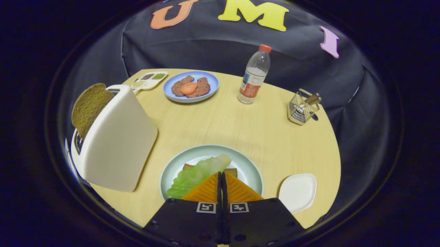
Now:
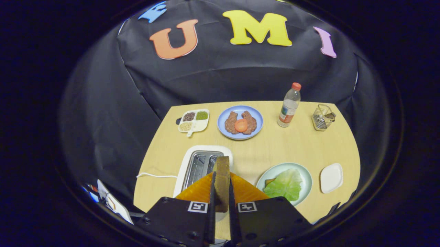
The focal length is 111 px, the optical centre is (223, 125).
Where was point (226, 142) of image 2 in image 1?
[164, 103]
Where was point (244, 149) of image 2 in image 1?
[179, 114]
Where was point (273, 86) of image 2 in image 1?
hidden
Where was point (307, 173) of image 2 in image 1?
[256, 173]
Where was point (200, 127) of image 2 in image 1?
[149, 86]
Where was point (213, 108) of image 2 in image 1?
[174, 71]
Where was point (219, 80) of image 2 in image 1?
[194, 49]
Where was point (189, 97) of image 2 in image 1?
[162, 63]
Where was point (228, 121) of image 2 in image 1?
[178, 83]
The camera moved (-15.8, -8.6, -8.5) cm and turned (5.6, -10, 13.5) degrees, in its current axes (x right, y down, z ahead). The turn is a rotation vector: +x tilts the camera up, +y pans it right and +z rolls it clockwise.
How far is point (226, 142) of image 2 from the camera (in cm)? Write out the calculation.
In image 1: (164, 103)
Lens distortion: too large to triangulate
Depth: about 44.5 cm
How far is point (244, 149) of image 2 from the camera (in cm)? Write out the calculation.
In image 1: (179, 114)
Lens distortion: too large to triangulate
Depth: about 41.3 cm
